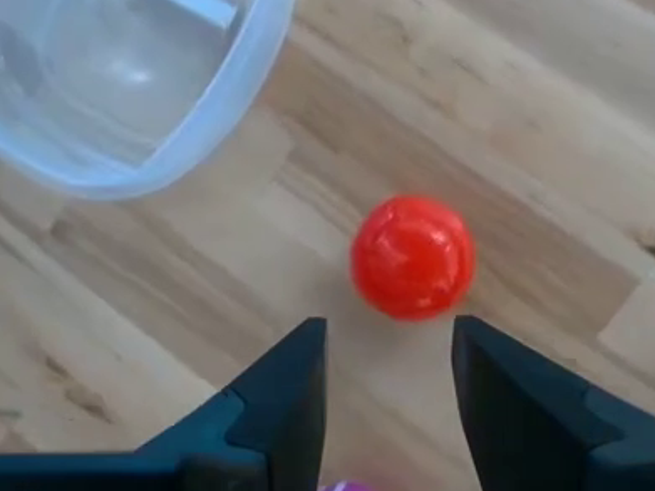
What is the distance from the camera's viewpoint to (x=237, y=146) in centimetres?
28.1

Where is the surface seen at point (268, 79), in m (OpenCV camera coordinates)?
(-0.029, -0.084, 0.276)

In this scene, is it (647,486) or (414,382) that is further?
(414,382)

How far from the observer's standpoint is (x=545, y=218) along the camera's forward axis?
25.3 cm

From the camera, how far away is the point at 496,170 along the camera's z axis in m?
0.256

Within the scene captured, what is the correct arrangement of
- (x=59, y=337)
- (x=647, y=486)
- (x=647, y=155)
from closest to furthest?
(x=647, y=486)
(x=647, y=155)
(x=59, y=337)

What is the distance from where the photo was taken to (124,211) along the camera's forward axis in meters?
0.292

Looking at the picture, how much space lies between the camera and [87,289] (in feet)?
0.969

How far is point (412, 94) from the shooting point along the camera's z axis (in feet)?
0.861

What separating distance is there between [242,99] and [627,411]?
24.8cm

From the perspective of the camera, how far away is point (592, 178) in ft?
0.817

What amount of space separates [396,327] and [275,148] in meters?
0.108

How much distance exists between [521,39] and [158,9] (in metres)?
0.186

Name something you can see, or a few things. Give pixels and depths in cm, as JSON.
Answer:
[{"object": "empty tupperware", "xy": [94, 46], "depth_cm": 29.4}, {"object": "red tomato", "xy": [411, 257], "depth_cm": 22.2}]

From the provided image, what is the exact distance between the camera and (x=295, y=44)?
0.894 ft

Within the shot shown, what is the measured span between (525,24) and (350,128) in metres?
0.096

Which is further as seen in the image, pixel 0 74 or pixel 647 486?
pixel 0 74

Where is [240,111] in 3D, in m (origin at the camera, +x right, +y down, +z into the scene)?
(-0.044, -0.068, 0.280)
